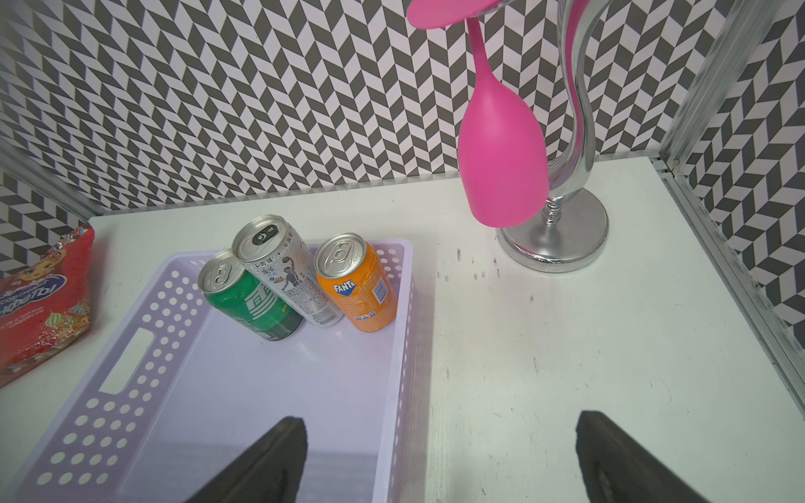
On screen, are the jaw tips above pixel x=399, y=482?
yes

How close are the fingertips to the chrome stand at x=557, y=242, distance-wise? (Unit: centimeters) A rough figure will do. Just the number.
33

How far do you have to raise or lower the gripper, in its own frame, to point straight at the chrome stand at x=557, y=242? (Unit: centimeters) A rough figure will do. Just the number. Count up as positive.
-5

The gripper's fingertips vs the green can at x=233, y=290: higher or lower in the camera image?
lower

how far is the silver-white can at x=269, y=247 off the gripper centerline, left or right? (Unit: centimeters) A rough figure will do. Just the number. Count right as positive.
-15

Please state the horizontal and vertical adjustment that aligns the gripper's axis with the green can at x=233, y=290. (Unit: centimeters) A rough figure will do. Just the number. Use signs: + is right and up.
-20, -6

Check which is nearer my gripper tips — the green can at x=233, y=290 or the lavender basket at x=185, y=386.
green can

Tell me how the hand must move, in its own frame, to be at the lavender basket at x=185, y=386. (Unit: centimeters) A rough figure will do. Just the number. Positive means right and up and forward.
-30, -20, 19

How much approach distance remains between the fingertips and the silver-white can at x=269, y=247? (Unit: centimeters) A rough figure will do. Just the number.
18

